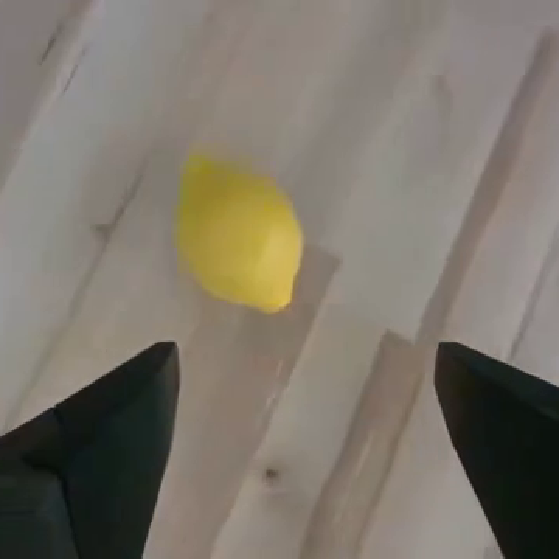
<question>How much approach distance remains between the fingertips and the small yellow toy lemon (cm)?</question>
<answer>I'd say 7.1 cm.</answer>
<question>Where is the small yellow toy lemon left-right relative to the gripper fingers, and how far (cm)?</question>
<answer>My estimate is 2.2 cm to the left.</answer>
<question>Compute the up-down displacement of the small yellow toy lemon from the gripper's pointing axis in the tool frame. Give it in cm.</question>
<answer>A correction of 1.0 cm up.</answer>
